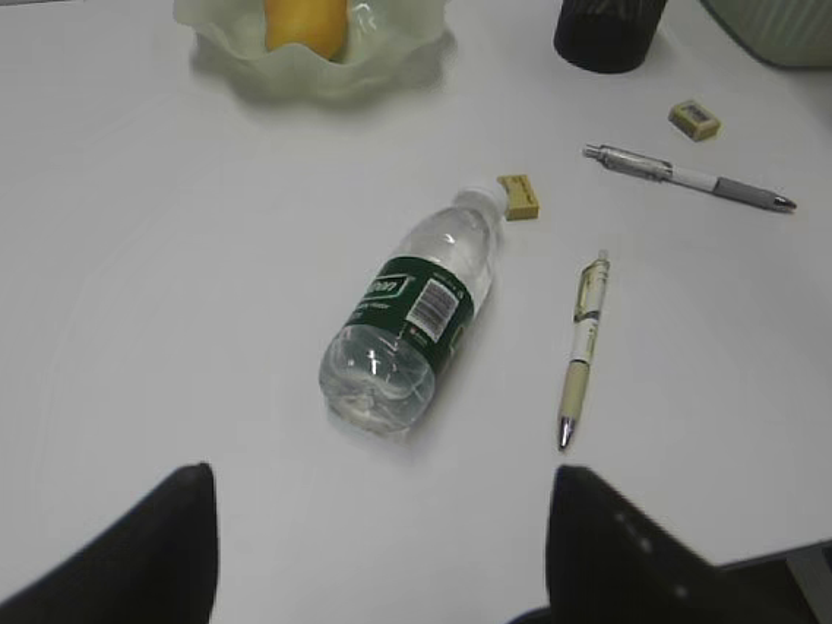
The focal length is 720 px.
Q1. width of the bottle in millimetres? Number only.
A1. 56

Q2. Say the depth of the bottle. I need it in millimetres. Number only.
A2. 356

